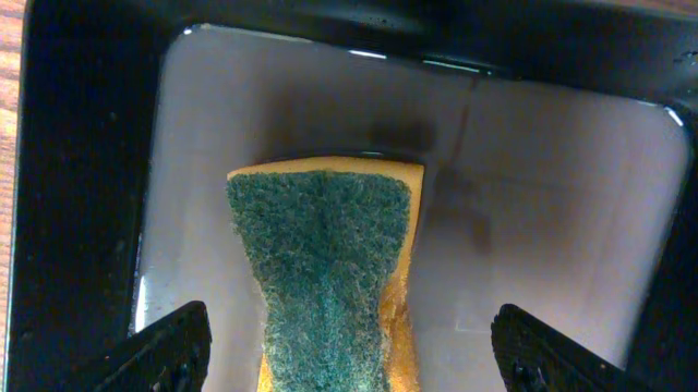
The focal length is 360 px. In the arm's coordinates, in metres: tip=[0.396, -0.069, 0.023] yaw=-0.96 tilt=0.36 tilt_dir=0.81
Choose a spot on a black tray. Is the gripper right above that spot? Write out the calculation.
Black tray: pixel (585, 45)
Where the gripper would land: (348, 322)
Error right in the image ≈ 0.059 m
Error up in the image ≈ 0.074 m
Image right, in the arm's axes = (cos(yaw), sin(yaw)) = (cos(-0.96), sin(-0.96)) = (0.574, -0.819)
Image up, in the arm's axes = (-sin(yaw), cos(yaw)) = (0.819, 0.574)
Move = error right × image right + error up × image up = 0.059 × (0.574, -0.819) + 0.074 × (0.819, 0.574) = (0.094, -0.006) m
Goal = tip + move = (0.396, -0.069) + (0.094, -0.006) = (0.490, -0.075) m
Distance to move = √(0.094² + (-0.006)²) = 0.094 m
Lined up (within 0.02 m)? 0.094 ≥ 0.02, so no
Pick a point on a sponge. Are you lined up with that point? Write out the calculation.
Sponge: pixel (325, 210)
Where the gripper would land: (348, 322)
Error right in the image ≈ -0.007 m
Error up in the image ≈ 0.030 m
Image right, in the arm's axes = (cos(yaw), sin(yaw)) = (cos(-0.96), sin(-0.96)) = (0.574, -0.819)
Image up, in the arm's axes = (-sin(yaw), cos(yaw)) = (0.819, 0.574)
Move = error right × image right + error up × image up = -0.007 × (0.574, -0.819) + 0.030 × (0.819, 0.574) = (0.021, 0.023) m
Goal = tip + move = (0.396, -0.069) + (0.021, 0.023) = (0.417, -0.046) m
Distance to move = √(0.021² + 0.023²) = 0.031 m
Lined up (within 0.02 m)? 0.031 ≥ 0.02, so no
